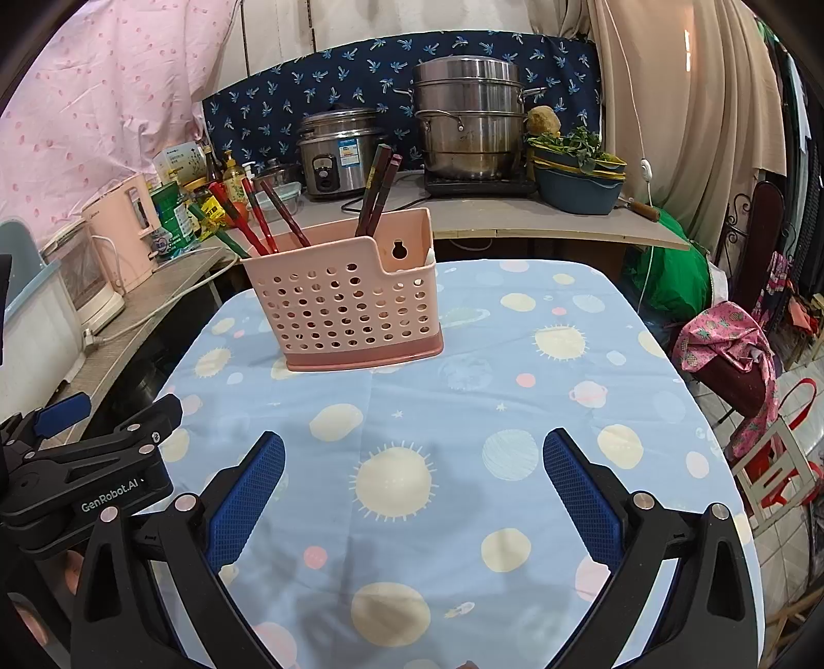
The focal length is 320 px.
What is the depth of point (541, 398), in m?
0.28
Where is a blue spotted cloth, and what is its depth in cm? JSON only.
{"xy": [253, 117], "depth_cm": 83.4}
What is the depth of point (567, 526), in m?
0.19
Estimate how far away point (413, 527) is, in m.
0.21
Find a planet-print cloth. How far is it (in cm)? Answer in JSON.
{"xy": [413, 537], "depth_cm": 20.2}
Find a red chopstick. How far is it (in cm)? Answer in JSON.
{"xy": [247, 187], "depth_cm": 28.2}
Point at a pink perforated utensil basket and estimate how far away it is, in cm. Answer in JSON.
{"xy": [347, 300], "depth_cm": 29.5}
